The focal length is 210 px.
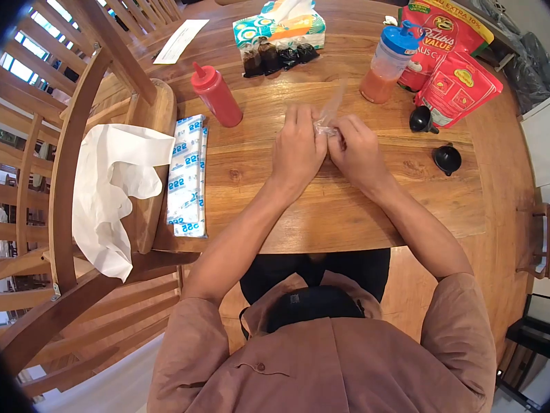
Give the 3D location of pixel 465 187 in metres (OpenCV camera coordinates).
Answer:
(0.408, -0.040, 0.317)

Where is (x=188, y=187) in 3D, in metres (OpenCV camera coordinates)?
(-0.158, -0.034, 0.362)

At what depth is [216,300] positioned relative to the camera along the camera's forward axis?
1.051ft

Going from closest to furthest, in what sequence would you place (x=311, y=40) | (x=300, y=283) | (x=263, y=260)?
(x=311, y=40) → (x=300, y=283) → (x=263, y=260)

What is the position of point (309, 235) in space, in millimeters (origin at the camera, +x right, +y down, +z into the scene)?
(59, 50, 356)

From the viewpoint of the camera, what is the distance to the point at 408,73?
306mm

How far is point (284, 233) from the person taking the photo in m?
0.36

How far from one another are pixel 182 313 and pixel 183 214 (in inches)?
6.78

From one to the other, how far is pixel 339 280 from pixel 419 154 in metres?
0.34

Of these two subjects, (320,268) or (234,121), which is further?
(320,268)

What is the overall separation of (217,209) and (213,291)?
15.0cm

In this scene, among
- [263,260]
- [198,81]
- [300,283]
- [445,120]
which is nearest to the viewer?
[198,81]

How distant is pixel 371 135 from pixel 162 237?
433 millimetres

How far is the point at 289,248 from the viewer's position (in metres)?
0.36

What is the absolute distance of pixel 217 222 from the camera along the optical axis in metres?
0.39

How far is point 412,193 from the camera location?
336mm

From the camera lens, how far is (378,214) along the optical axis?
338 mm

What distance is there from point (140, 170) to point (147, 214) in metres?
0.09

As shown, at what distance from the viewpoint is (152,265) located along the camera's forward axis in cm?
40.2

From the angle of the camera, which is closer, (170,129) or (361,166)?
(361,166)

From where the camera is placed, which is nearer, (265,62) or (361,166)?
(361,166)

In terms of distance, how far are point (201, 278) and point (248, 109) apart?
0.33 meters

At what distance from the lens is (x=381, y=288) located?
20.53 inches
